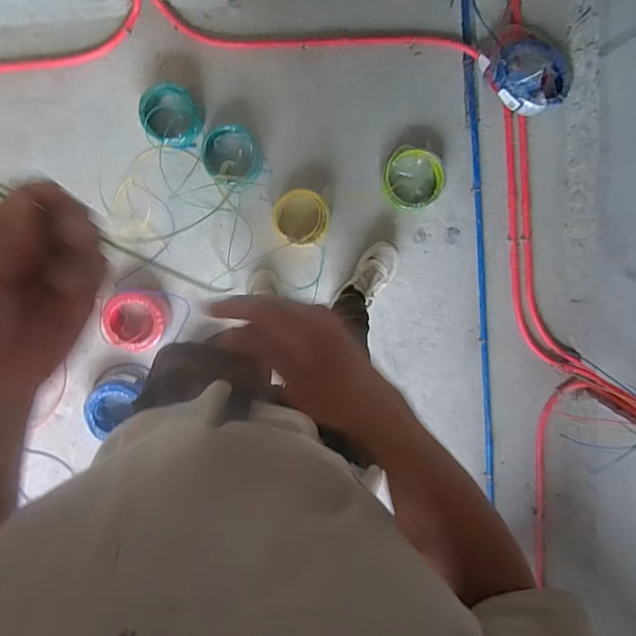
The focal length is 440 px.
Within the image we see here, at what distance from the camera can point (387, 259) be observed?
1304mm

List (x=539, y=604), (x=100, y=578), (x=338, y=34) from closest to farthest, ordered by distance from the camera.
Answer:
(x=100, y=578) < (x=539, y=604) < (x=338, y=34)

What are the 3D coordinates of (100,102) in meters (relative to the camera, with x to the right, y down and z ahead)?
(-0.664, -0.663, 1.262)

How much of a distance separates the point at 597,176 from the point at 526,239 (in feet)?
0.852

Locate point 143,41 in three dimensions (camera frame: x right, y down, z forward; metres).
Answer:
(-0.517, -0.826, 1.213)

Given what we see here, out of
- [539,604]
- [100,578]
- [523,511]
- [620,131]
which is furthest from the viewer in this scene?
[523,511]

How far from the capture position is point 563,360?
147.7cm

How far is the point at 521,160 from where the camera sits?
4.373 ft

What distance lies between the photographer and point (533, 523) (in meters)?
1.610

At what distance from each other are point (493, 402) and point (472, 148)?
84.9 centimetres

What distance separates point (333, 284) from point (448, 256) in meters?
0.376

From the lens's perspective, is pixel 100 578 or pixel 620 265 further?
pixel 620 265

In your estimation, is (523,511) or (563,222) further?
(523,511)

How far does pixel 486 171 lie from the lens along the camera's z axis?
132.9 cm

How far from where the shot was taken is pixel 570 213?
1347 millimetres

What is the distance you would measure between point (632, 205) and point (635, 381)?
0.458 metres

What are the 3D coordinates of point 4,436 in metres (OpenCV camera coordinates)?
(-0.217, 0.080, 0.307)

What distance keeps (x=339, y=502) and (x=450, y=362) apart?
3.965 ft

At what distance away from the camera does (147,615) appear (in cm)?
23.2

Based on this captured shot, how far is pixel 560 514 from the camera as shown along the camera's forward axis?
1644mm

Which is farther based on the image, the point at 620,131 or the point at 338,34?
the point at 338,34

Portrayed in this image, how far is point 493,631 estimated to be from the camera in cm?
31.0

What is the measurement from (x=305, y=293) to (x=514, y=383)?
2.552 feet
